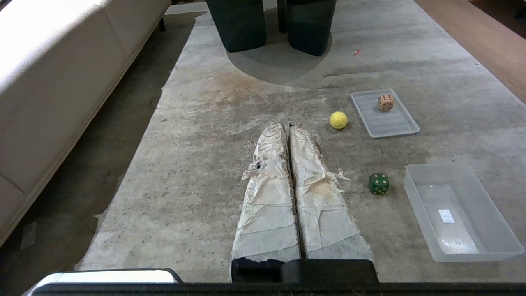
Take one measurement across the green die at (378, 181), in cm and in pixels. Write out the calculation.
Real size ≈ 6.5 cm
Edge pixels: (378, 173), (378, 195)
Apparent size = 195 − 173 = 22 px
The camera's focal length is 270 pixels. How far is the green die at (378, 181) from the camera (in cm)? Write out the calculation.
Distance = focal length × real size ÷ apparent size = 270 × 6.5 ÷ 22 = 79.8 cm
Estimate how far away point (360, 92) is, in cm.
112.9
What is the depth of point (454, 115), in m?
0.97
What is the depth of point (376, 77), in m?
1.19
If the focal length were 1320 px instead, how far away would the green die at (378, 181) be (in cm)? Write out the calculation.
Distance = focal length × real size ÷ apparent size = 1320 × 6.5 ÷ 22 = 390.0 cm
